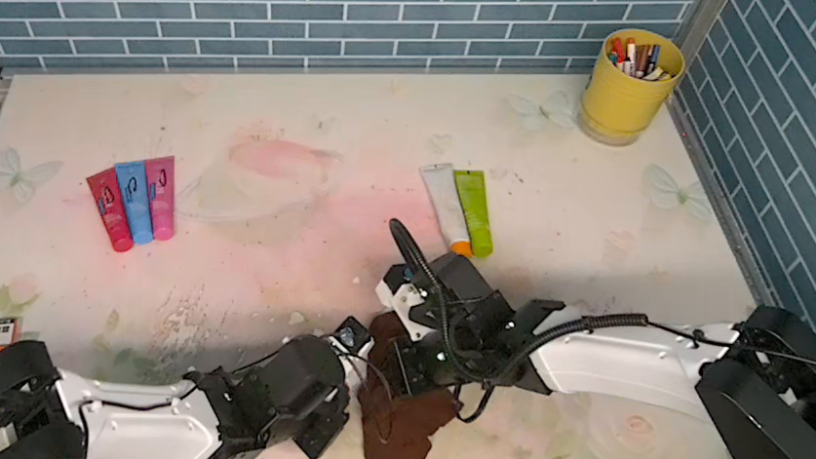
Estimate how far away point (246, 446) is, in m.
0.64
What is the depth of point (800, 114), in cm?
96.0
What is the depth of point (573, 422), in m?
0.87
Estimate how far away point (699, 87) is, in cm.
121.0
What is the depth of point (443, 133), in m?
1.16
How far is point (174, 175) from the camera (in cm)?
109.5
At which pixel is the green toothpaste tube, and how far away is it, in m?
(473, 185), 1.078 m
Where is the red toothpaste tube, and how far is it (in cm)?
(105, 189), 106.1 cm
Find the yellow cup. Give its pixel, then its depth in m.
(636, 69), 1.095 m
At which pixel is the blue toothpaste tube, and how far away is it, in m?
(132, 174), 1.080 m
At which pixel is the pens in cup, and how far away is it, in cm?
(641, 59), 109.4 cm
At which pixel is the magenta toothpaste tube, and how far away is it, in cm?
(160, 172), 108.1 cm
